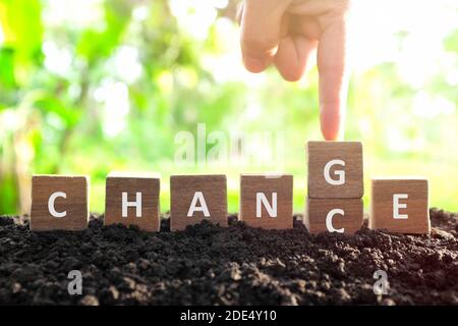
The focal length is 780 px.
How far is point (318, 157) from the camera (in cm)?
40.0
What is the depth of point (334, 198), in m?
0.404
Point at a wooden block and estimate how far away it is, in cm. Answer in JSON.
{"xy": [400, 206], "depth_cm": 41.0}
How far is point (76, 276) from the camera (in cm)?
34.0
